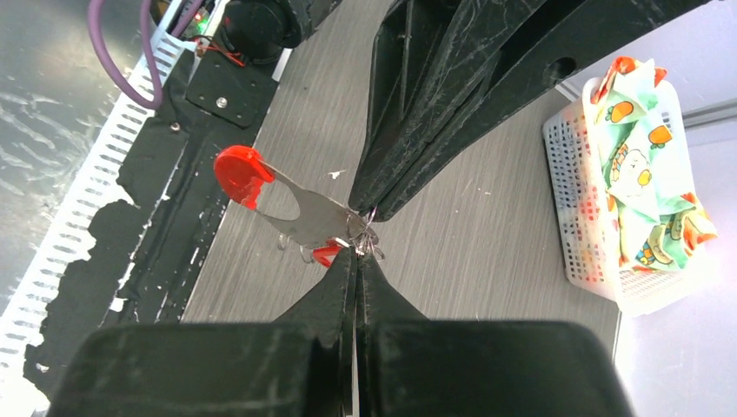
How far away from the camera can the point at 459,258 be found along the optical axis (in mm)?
527

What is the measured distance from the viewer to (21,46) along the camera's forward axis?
0.322 meters

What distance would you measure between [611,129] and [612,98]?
0.060 m

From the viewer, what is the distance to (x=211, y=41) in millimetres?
384

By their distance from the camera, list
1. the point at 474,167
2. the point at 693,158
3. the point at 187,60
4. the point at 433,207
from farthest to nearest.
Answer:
the point at 693,158 → the point at 474,167 → the point at 433,207 → the point at 187,60

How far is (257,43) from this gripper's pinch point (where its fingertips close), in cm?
28.2

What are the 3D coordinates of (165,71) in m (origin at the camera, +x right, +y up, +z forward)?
(-0.197, 0.141, 0.371)

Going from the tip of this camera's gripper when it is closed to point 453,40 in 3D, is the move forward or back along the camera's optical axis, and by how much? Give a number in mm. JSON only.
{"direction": "back", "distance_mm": 43}

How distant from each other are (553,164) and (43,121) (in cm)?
65.6

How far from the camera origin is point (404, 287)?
483mm

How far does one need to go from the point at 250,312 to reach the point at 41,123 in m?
0.254

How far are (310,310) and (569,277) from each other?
64.2cm

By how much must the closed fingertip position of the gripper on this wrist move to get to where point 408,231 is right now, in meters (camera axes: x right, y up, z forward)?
(0.062, -0.006, 0.343)

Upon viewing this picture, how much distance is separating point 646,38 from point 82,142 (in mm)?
792

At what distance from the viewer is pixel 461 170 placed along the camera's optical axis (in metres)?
0.542

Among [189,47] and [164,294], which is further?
[189,47]

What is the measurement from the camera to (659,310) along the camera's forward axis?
0.664 meters

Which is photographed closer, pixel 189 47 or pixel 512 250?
pixel 189 47

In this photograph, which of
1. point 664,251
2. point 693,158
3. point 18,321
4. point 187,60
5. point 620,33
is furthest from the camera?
point 693,158

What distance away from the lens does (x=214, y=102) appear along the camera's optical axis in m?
0.387

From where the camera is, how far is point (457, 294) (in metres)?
0.521

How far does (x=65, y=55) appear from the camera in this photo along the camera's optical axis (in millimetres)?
336

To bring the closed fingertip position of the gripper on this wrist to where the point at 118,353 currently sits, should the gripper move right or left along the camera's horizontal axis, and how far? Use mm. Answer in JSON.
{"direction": "left", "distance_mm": 19}

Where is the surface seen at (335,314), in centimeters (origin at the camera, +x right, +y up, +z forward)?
(-0.6, -2.2, 8.3)

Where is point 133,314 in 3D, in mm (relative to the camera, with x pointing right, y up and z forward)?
(-213, -93, 345)

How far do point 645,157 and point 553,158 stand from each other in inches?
5.50
